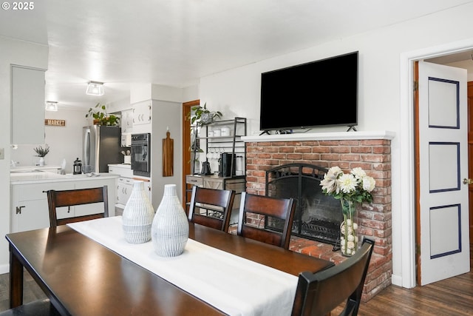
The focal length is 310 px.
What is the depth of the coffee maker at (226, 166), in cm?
427.3
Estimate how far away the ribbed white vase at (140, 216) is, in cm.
157.1
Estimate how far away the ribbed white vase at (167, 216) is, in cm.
136.7
